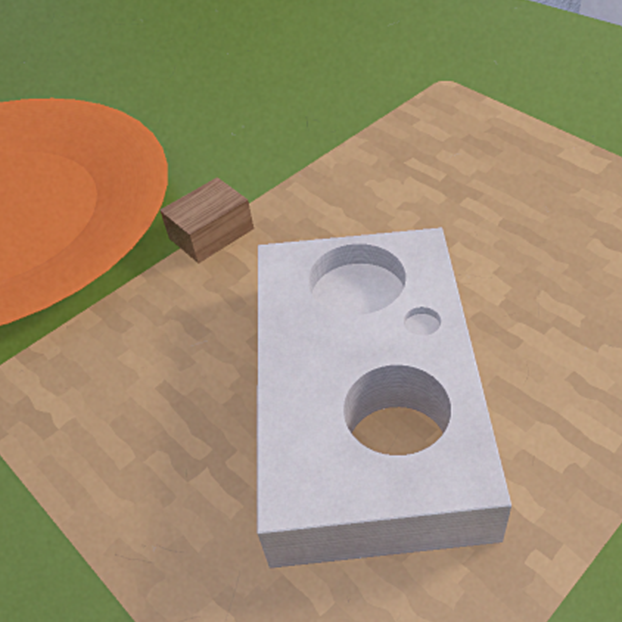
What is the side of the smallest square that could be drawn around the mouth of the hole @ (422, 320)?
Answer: Approx. 17 millimeters
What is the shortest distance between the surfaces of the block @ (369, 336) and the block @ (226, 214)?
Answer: Approx. 42 millimeters
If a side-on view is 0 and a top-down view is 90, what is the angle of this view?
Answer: Approx. 48°
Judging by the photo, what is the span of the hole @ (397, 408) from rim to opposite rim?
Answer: Approx. 44 millimeters
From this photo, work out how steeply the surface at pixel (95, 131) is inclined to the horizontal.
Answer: Approx. 11°
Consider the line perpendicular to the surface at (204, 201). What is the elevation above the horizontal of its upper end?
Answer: Approx. 90°
